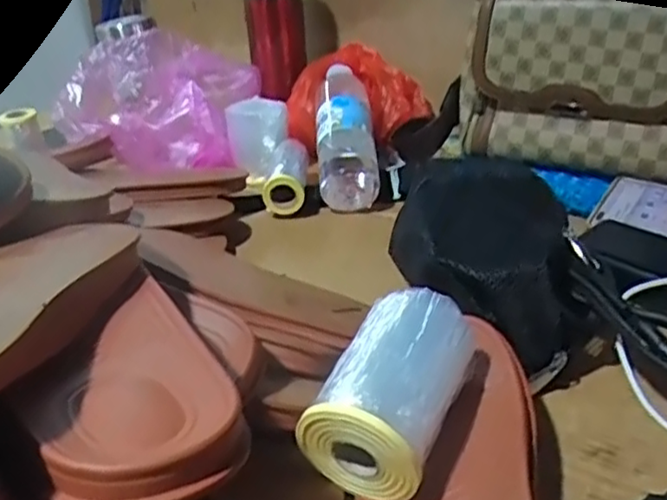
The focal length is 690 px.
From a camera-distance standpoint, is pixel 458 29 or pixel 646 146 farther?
pixel 458 29

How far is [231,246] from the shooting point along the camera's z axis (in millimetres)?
653

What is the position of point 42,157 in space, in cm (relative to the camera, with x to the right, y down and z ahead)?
(-35.4, -11.2, 83.5)

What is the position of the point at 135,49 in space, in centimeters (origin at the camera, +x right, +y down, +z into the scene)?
(-22.3, -22.6, 77.4)

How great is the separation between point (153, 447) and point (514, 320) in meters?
0.260

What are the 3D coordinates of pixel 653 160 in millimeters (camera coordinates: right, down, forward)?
(309, -87, 664)

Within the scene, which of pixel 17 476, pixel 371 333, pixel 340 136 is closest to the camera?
pixel 17 476

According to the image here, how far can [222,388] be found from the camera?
268 millimetres

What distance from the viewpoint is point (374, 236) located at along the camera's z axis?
65.1 centimetres

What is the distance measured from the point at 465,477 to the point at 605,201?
0.381m

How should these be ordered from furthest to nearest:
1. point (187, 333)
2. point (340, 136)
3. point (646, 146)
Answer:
point (340, 136) → point (646, 146) → point (187, 333)

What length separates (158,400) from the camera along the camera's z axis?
271mm

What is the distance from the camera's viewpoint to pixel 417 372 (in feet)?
1.199

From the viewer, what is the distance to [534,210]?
0.522 metres

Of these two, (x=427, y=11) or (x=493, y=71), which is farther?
(x=427, y=11)

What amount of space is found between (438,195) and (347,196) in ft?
0.624

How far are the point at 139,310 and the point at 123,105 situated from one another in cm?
50.0

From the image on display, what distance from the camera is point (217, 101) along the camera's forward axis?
33.67 inches

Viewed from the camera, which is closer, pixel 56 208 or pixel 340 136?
pixel 56 208

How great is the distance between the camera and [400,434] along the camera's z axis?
0.333 metres

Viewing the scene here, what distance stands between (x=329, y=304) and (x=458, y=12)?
0.384 metres

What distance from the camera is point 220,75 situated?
2.727ft

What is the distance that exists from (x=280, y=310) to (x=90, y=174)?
47.0 cm
